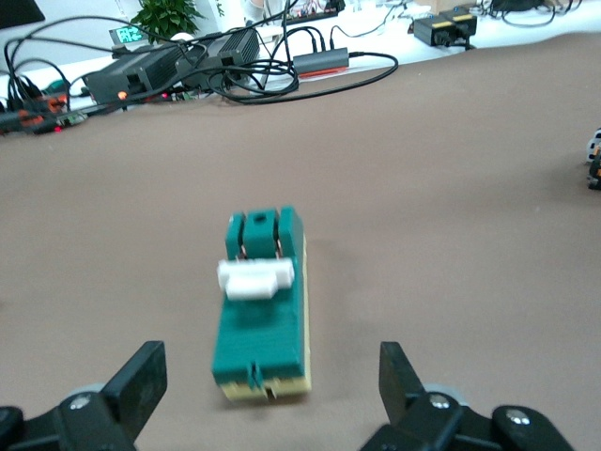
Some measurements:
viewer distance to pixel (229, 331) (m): 0.185
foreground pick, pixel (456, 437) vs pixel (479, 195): pixel (456, 437)
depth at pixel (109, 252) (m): 0.307
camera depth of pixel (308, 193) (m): 0.325
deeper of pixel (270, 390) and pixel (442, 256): pixel (442, 256)
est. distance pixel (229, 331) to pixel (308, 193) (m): 0.169
